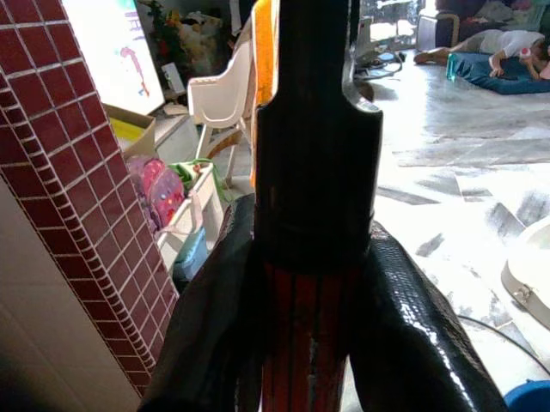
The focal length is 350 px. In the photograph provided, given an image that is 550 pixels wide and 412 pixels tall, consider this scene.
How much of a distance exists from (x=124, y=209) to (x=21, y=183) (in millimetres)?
176

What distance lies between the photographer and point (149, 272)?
0.693 m

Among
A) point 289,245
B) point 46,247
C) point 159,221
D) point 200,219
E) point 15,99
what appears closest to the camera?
point 289,245

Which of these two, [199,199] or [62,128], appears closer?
[62,128]

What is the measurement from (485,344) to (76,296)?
3.216ft

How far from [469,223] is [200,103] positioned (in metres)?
1.094

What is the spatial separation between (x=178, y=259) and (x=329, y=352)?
1.105 meters

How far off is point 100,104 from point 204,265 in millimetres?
605

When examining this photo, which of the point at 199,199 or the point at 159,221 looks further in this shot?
the point at 199,199

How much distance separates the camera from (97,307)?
59.1 centimetres

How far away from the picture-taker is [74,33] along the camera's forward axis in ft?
1.732

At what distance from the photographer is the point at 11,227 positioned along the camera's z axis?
1.721 feet

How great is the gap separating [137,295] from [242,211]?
64.1 centimetres

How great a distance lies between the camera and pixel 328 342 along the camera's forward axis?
7.0 centimetres

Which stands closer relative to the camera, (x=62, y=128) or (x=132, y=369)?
(x=62, y=128)

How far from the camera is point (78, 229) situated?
509mm

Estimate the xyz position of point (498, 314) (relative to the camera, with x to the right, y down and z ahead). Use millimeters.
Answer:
(632, 316, 987)

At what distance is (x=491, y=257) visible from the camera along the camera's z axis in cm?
116.7

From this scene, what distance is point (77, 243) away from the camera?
20.24 inches

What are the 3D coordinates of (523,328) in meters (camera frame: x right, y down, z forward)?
(0.671, 0.339, 0.943)

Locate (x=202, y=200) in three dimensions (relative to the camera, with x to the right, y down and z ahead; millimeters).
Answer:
(-234, -12, 1088)

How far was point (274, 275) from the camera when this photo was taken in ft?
0.216

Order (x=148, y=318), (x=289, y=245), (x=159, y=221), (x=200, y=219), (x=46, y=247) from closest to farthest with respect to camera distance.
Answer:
(x=289, y=245)
(x=46, y=247)
(x=148, y=318)
(x=159, y=221)
(x=200, y=219)
